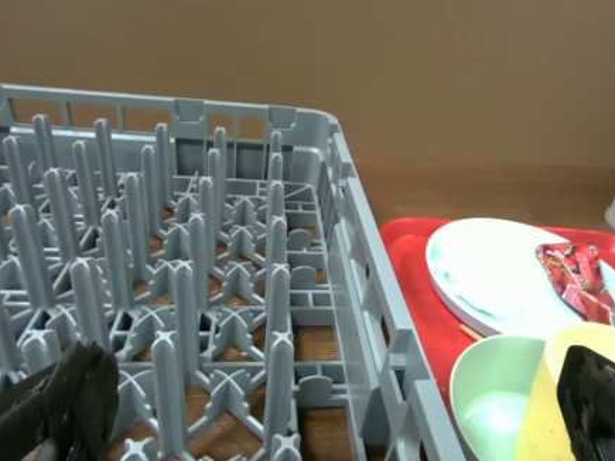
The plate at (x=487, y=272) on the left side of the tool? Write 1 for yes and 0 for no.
0
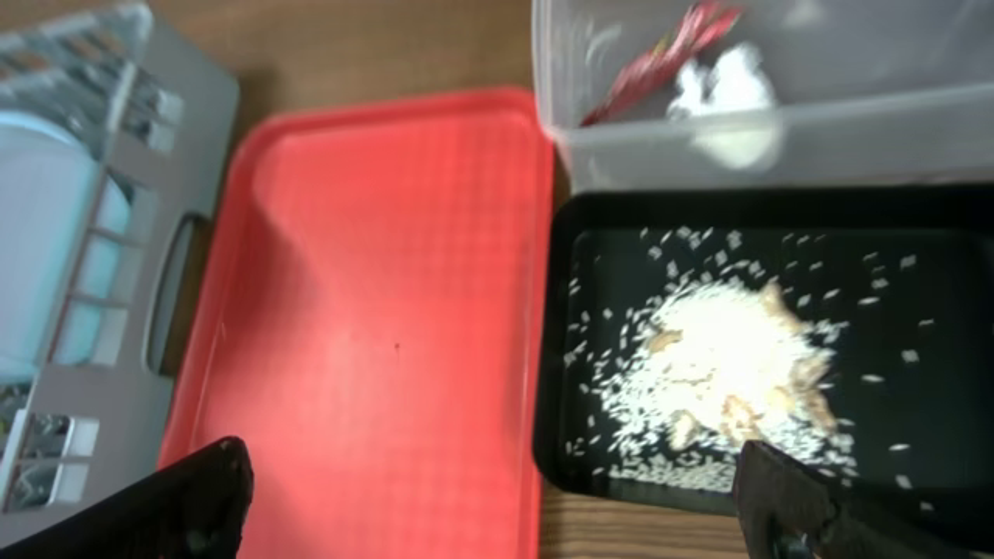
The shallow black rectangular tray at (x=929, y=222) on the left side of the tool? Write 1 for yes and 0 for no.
0
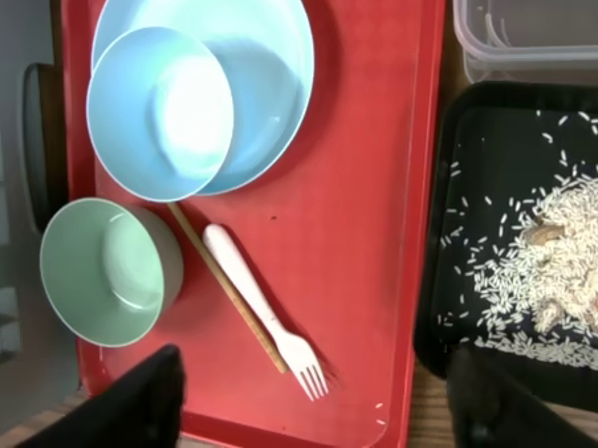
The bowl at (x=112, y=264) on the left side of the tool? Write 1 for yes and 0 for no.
1
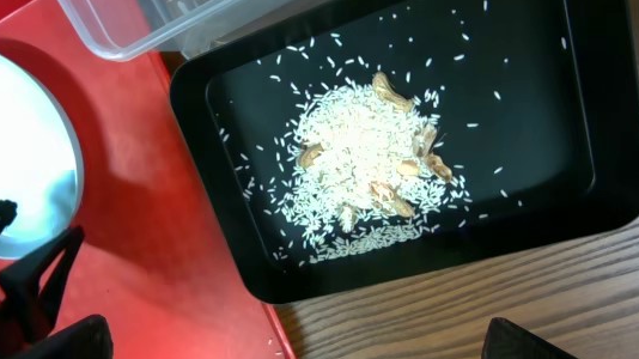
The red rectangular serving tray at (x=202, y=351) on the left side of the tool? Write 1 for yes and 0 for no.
1
